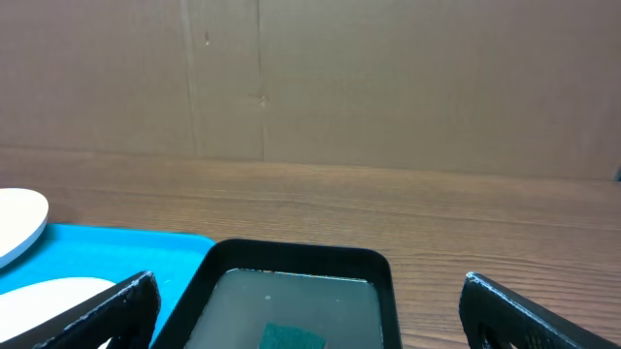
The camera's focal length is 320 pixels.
Please estimate how far the turquoise tray seen at 107,253 lies ahead of the gripper tips along its pointing axis. (Unit: millimetres)
around 234 mm
Should the TCP slide left or right to align with the turquoise tray seen at 107,253?
left
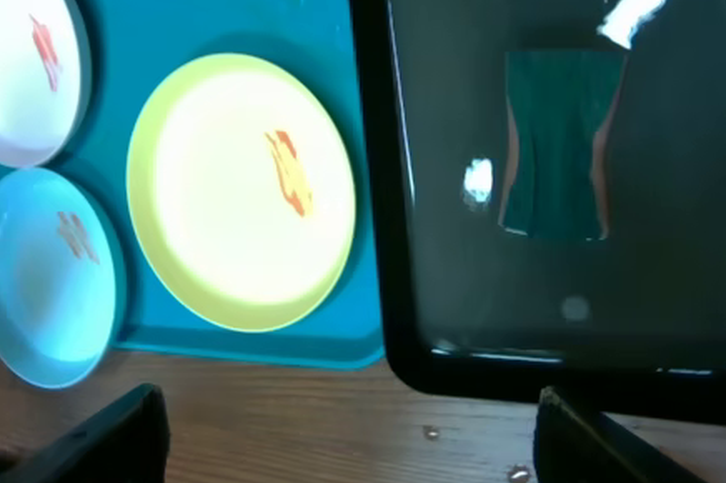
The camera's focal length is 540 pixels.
Please estimate how far the yellow-green plate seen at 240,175 lies ahead of the gripper tips along its pointing axis. (Unit: millimetres)
around 282 mm
Should the TCP slide left or right to align with the black tray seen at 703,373?
right
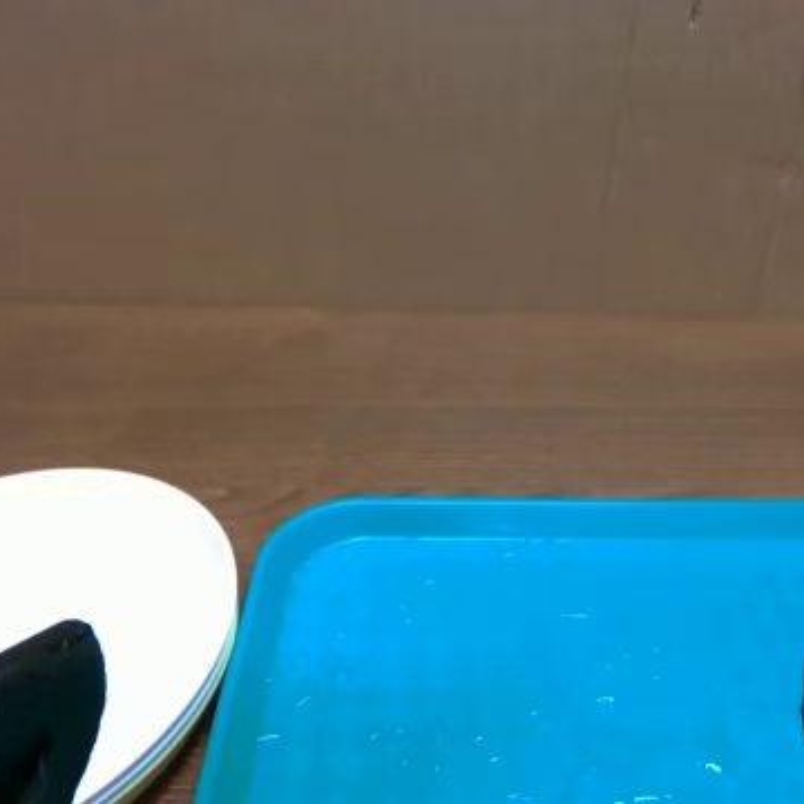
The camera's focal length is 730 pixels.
Please estimate how far the white plate seen at 34,548 lies ahead of the gripper tips along its pointing axis. (Unit: millimetres)
around 189 mm
Should the TCP slide left or right to align with the white plate seen at 34,548?
left
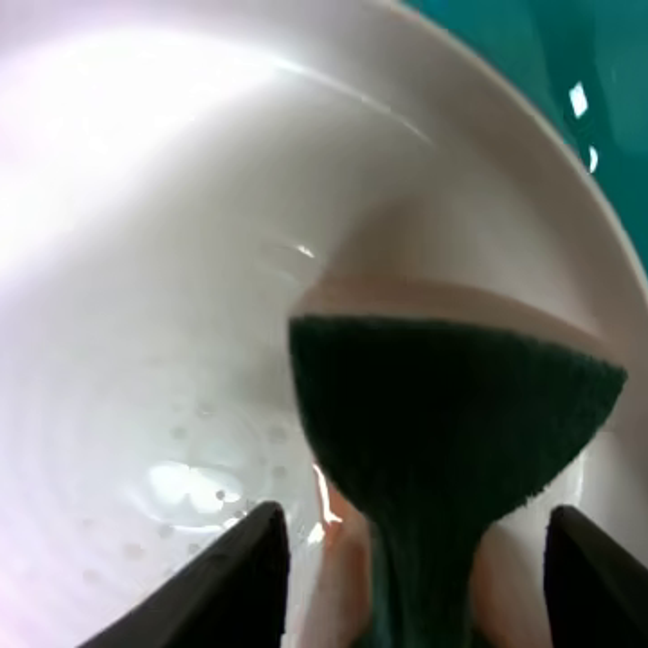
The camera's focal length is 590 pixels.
Please estimate how far the white plate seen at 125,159 lies ahead of the gripper tips along its pointing axis. (Unit: millimetres)
around 39 mm
Should the TCP slide left or right to align with the white plate?
left
